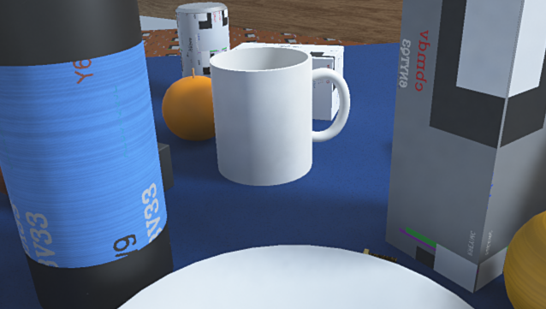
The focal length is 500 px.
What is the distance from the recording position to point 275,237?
0.369 metres

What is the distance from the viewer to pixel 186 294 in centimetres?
29.1

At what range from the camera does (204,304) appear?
0.289m

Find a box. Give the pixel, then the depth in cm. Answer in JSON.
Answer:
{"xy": [481, 109], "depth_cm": 26.8}

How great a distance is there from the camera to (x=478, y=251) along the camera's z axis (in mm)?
295

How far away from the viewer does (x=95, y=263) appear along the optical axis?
278 millimetres

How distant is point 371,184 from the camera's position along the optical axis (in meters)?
0.439

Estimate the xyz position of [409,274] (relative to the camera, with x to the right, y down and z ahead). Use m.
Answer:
(0.080, 0.071, 0.295)

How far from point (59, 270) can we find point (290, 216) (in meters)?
0.179

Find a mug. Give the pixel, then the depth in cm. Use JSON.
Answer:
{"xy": [268, 113], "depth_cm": 41.4}

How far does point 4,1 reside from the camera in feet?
0.711

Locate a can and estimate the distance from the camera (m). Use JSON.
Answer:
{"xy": [201, 35], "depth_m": 0.615}

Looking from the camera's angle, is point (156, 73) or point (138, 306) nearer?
point (138, 306)

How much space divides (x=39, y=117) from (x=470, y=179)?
0.233 meters

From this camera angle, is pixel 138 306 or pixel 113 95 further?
pixel 138 306

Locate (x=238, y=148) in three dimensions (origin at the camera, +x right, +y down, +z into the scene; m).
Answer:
(-0.030, -0.005, 0.433)

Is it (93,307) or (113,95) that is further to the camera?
(93,307)

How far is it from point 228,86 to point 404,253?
191mm

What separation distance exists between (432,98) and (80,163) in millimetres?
200

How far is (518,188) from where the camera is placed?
298 mm
